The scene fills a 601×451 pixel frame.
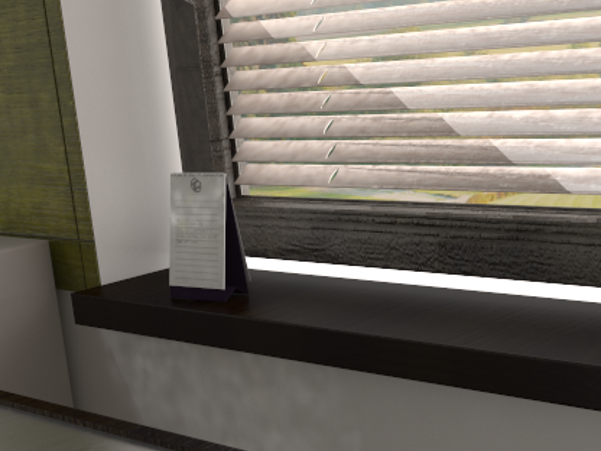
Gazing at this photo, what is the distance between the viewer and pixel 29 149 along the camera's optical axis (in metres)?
2.01

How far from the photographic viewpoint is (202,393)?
5.94 ft

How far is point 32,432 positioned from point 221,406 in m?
0.96

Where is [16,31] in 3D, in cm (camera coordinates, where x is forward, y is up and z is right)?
(197, 29, -43)

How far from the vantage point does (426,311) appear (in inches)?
61.0

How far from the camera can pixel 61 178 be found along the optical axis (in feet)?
6.43

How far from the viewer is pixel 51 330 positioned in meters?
2.00

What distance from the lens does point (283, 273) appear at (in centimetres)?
188

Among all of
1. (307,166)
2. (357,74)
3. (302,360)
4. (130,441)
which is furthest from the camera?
(307,166)

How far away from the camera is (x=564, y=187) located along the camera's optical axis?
1529mm

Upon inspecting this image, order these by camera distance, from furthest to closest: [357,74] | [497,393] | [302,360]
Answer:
[357,74] → [302,360] → [497,393]

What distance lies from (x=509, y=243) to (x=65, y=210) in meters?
0.74

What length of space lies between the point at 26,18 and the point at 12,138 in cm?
20

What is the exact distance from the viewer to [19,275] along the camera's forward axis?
1.95m

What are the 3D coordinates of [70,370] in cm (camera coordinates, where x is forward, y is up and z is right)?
(206, -23, -37)

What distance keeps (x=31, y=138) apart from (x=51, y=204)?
0.11 meters

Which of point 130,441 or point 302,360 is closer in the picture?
point 130,441

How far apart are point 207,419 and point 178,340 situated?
149 millimetres

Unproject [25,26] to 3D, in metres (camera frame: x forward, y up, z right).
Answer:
(1.95, 0.29, -0.41)

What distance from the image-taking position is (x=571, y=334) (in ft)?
4.50

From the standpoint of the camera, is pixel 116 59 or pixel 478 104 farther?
pixel 116 59

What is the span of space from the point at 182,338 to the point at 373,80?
430 millimetres

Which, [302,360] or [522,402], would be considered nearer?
[522,402]
